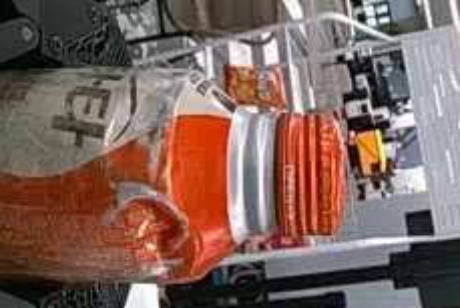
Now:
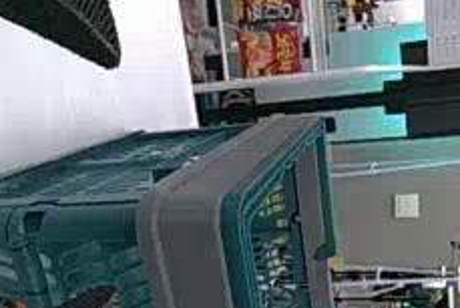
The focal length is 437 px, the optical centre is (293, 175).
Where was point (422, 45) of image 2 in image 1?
[428, 214]
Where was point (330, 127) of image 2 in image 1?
[340, 303]
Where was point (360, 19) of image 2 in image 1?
[379, 186]
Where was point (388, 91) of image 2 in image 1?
[395, 264]
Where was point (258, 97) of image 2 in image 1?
[267, 270]
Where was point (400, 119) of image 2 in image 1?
[413, 293]
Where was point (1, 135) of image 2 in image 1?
out of view
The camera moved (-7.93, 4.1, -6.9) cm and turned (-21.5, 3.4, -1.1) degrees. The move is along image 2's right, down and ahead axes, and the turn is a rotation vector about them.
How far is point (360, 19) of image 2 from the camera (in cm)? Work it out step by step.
Match in image 1: (379, 186)
Lens distortion: small
With the camera's turn undone = (379, 186) rotated by (21.5, -3.4, 1.1) degrees = (358, 18)
Shift in x = 358 - 360 = -2 px, too small to triangulate
Estimated depth ≈ 797.8 cm
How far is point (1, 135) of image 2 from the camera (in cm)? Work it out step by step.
Match in image 1: out of view, so can't triangulate
Estimated depth ≈ 37.0 cm
